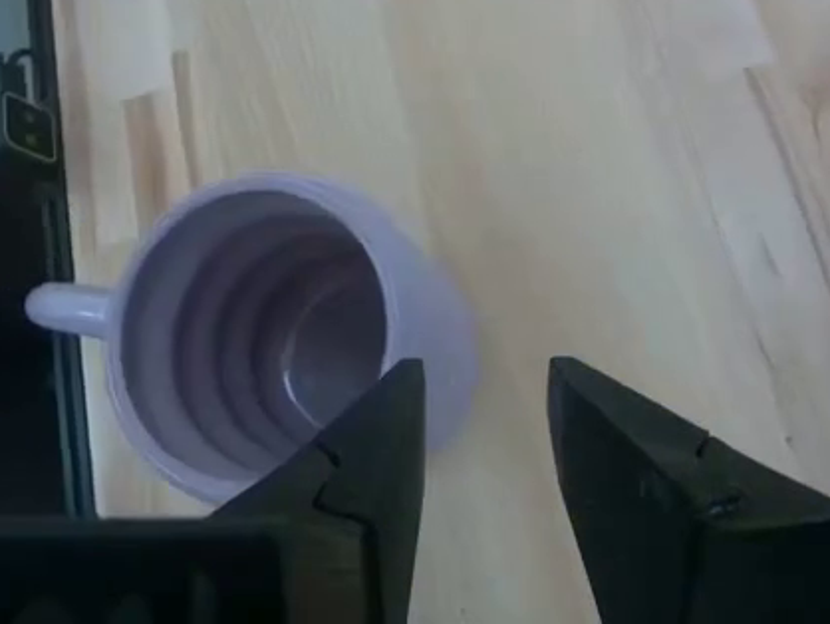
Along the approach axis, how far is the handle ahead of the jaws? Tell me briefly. 6.3 cm more.
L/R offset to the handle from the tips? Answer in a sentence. I'd say 10.7 cm to the left.
